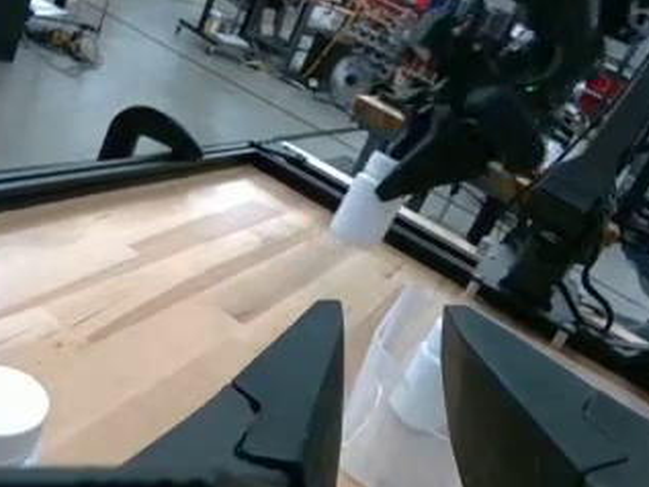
Prompt: depth of the bottle located at (x=363, y=209)
Response: I'd say 52.0 centimetres.

Prompt: depth of the surface at (x=508, y=400)
Response: I'd say 7.5 centimetres.

Prompt: depth of the surface at (x=564, y=193)
Response: I'd say 69.2 centimetres.

Prompt: depth of the surface at (x=351, y=195)
Response: I'd say 52.6 centimetres.

Prompt: depth of the surface at (x=559, y=203)
Response: I'd say 69.7 centimetres.

Prompt: depth of the surface at (x=66, y=479)
Response: I'd say 3.6 centimetres.

Prompt: How far does the surface at (x=506, y=56) lie from the point of view of this shot?
Response: Estimated at 48.4 centimetres.

